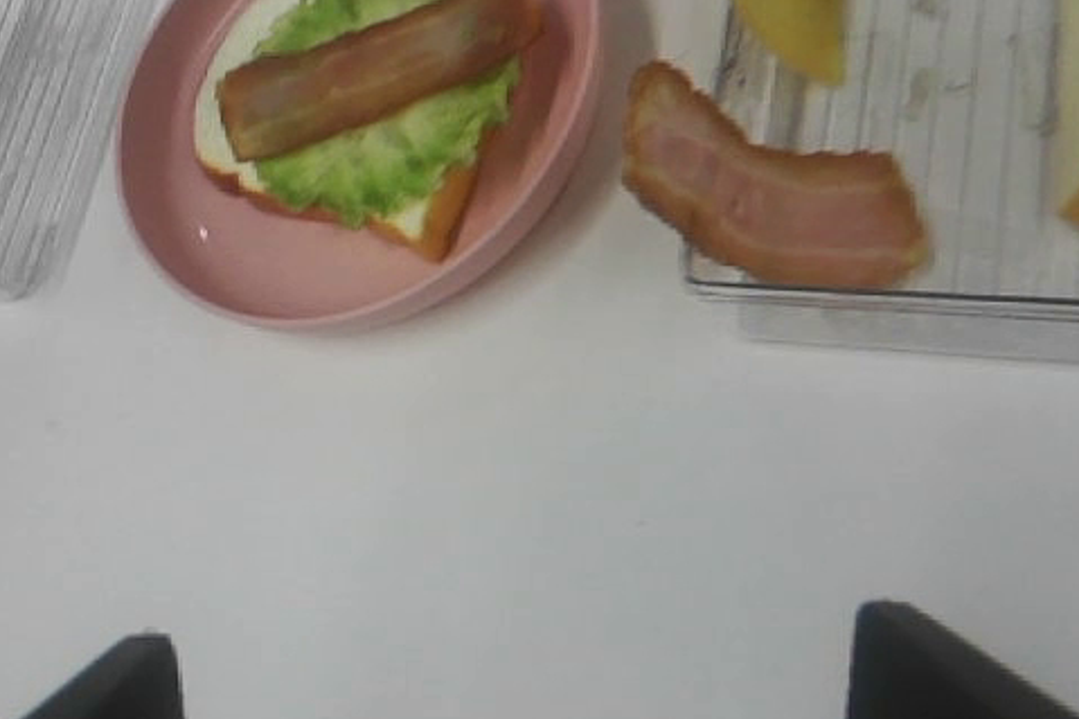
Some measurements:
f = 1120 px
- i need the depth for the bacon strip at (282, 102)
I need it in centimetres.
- 42.9 cm
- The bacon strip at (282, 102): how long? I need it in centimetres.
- 12.7 cm
